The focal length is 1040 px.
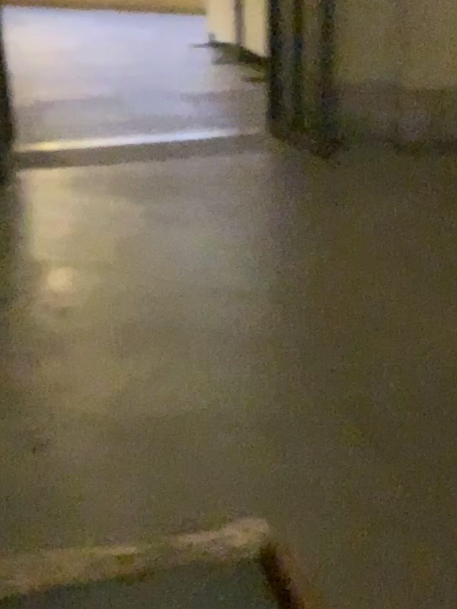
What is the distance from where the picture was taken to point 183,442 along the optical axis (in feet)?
8.95

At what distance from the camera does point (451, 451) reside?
2633mm

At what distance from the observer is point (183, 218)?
4641 millimetres

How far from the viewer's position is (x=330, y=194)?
4.97m

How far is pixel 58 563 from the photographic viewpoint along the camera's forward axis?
217cm

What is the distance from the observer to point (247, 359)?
321 centimetres

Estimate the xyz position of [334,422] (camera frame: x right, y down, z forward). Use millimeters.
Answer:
(286, 318, 2807)

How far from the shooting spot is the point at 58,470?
260 centimetres

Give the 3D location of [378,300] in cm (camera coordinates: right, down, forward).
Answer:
(52, -1, 364)

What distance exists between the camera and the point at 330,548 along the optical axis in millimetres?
2250

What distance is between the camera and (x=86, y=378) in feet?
10.2
